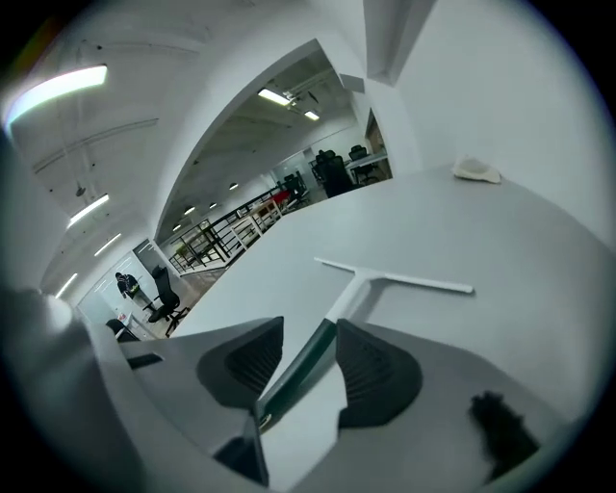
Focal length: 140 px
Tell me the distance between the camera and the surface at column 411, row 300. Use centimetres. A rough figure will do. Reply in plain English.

In this image, the depth of the surface at column 411, row 300 is roughly 15 cm.

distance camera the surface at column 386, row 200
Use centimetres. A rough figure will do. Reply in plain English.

The range from the camera to the surface at column 386, row 200 is 42 cm.

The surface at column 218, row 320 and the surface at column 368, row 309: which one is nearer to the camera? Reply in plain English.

Between the surface at column 368, row 309 and the surface at column 218, row 320, the nearer to the camera turns out to be the surface at column 368, row 309.

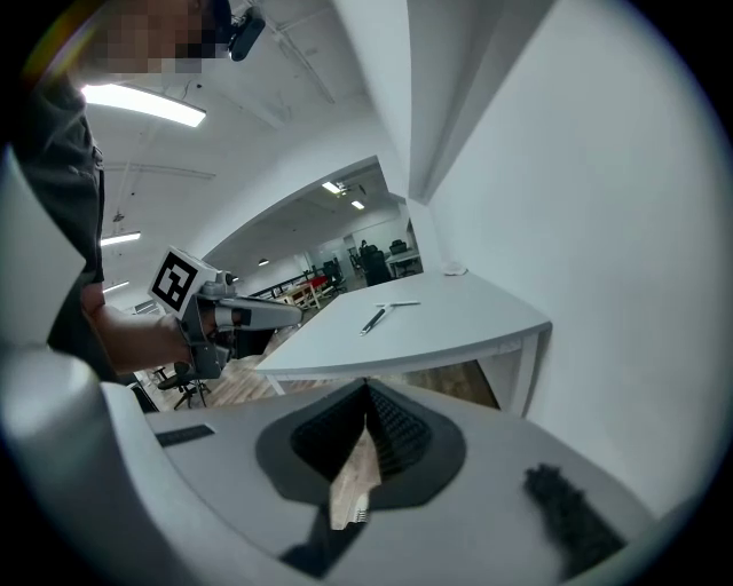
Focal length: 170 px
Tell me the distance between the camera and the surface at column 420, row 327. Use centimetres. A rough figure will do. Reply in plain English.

In this image, the depth of the surface at column 420, row 327 is roughly 54 cm.

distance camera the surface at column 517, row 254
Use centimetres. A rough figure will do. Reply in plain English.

The range from the camera to the surface at column 517, row 254 is 44 cm.

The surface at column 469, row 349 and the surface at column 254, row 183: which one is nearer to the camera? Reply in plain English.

Between the surface at column 254, row 183 and the surface at column 469, row 349, the nearer to the camera turns out to be the surface at column 469, row 349.

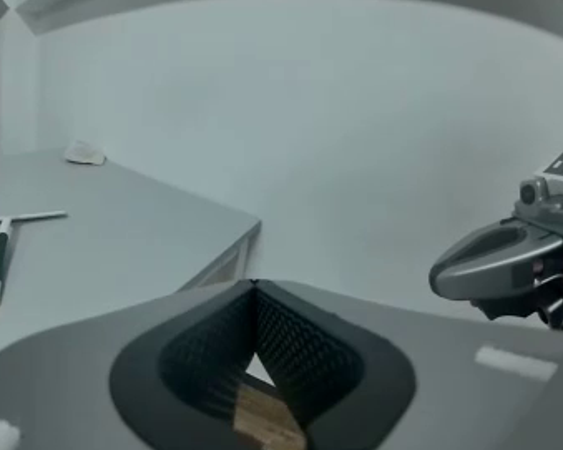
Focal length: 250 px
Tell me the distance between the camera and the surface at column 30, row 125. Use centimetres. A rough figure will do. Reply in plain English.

In this image, the depth of the surface at column 30, row 125 is roughly 101 cm.

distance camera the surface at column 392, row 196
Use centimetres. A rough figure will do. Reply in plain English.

The range from the camera to the surface at column 392, row 196 is 55 cm.

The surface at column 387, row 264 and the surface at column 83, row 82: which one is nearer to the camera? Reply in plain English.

Between the surface at column 83, row 82 and the surface at column 387, row 264, the nearer to the camera turns out to be the surface at column 387, row 264.

